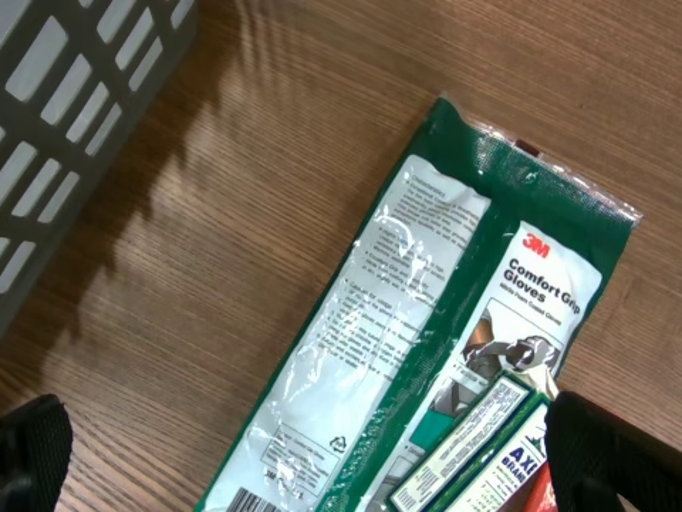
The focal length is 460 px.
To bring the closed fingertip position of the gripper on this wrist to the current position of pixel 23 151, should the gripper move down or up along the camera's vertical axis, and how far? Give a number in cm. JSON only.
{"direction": "up", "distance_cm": 7.0}

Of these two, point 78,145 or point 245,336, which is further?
point 245,336

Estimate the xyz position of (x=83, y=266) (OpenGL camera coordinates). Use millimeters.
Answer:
(-143, -6, -246)

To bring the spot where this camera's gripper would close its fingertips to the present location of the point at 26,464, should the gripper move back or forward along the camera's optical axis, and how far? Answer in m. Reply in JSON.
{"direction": "back", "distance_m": 0.020}

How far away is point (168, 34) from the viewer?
0.703ft

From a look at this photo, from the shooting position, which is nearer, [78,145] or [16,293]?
[78,145]

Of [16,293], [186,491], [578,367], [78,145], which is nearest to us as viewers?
[78,145]

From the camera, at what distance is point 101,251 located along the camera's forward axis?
24.8 cm

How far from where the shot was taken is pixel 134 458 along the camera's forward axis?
0.782 ft

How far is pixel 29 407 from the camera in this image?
0.260 feet

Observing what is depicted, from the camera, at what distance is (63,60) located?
148mm

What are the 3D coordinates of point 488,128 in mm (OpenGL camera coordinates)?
(86, 75, -276)

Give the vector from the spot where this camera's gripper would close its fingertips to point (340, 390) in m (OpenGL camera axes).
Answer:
(0.006, -0.034, -0.138)

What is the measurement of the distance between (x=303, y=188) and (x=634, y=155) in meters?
0.198

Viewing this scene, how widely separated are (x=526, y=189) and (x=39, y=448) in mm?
257

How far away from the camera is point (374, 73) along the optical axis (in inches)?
10.77

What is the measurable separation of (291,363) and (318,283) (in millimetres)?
47

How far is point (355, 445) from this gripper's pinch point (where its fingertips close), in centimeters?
14.7

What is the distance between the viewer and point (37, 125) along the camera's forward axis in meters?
0.152

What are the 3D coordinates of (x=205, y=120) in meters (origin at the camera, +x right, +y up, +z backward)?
(-0.078, 0.078, -0.261)

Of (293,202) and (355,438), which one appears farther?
(293,202)

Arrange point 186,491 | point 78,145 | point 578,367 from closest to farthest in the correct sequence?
1. point 78,145
2. point 186,491
3. point 578,367

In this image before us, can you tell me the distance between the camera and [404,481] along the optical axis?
0.225 m

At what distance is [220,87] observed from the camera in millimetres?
264

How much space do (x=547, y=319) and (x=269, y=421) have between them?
15.6 centimetres

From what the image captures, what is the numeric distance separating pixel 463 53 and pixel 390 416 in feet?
0.697

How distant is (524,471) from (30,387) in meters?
0.254
